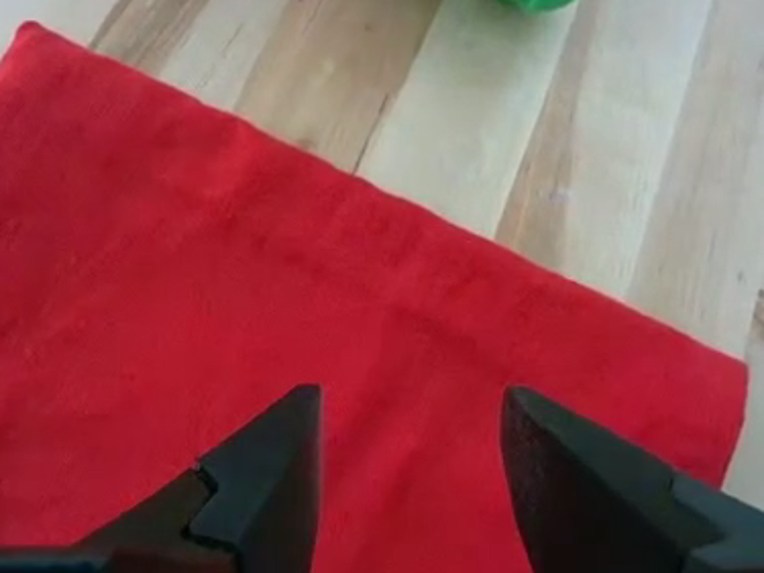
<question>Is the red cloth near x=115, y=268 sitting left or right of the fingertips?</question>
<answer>Left, that's it.</answer>
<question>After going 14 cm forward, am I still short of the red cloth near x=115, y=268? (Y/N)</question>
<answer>N</answer>
